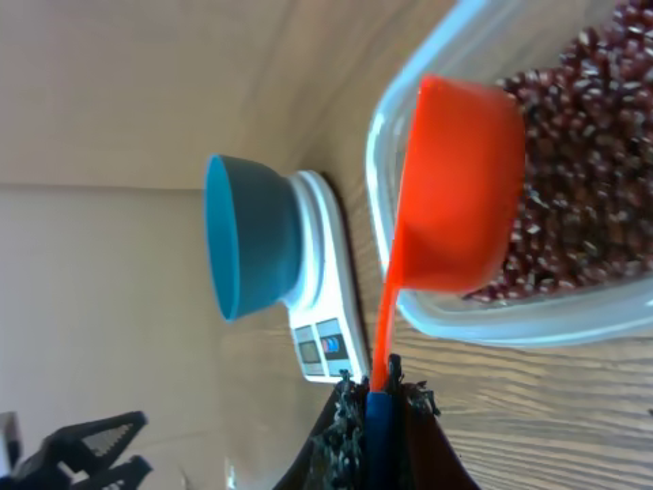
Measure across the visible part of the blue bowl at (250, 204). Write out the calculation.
True span ≈ 13.8 cm
Opposite edges: (247, 161), (259, 309)
Apparent span = √((259 - 247)² + (309 - 161)²) = 148 px
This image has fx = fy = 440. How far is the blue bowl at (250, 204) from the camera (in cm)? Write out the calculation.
Distance from the camera = focal length × true span / apparent span = 440 × 13.8 / 148 = 41.0 cm
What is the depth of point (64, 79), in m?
0.614
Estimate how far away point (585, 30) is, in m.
0.156
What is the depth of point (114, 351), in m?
1.027
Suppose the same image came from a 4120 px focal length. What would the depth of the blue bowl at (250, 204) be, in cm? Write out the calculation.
Distance from the camera = focal length × true span / apparent span = 4120 × 13.8 / 148 = 384.2 cm
